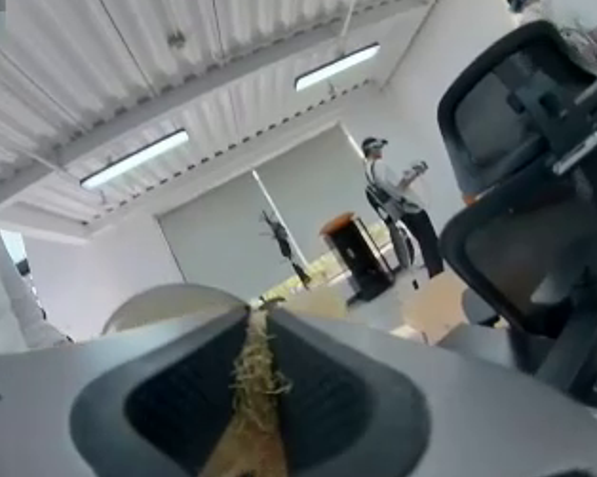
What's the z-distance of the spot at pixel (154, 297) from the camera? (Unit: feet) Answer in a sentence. The spot at pixel (154, 297) appears at a camera distance of 0.5 feet.
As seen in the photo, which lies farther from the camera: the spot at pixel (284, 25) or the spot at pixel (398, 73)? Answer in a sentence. When the spot at pixel (284, 25) and the spot at pixel (398, 73) are compared by camera distance, the farther is the spot at pixel (398, 73).
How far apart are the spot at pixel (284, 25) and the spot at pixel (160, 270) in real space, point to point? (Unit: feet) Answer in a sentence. The actual distance between the spot at pixel (284, 25) and the spot at pixel (160, 270) is close to 11.6 feet.
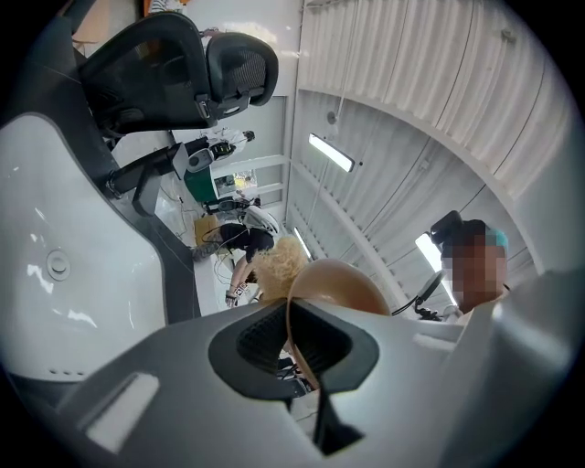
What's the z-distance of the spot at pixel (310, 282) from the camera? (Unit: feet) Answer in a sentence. The spot at pixel (310, 282) appears at a camera distance of 0.4 feet.
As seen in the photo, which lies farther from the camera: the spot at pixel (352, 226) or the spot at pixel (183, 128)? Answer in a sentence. When the spot at pixel (352, 226) and the spot at pixel (183, 128) are compared by camera distance, the farther is the spot at pixel (352, 226).
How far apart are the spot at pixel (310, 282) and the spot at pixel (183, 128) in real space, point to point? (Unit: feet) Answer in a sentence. The actual distance between the spot at pixel (310, 282) and the spot at pixel (183, 128) is close to 2.4 feet.
